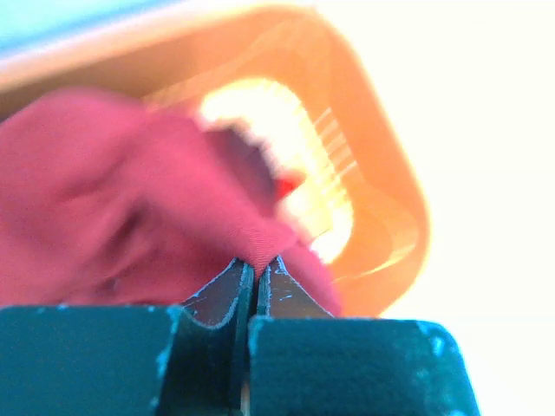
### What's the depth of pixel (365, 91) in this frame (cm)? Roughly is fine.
32

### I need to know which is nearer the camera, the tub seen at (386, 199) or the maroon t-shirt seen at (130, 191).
maroon t-shirt

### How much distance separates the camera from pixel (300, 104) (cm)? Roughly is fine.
39

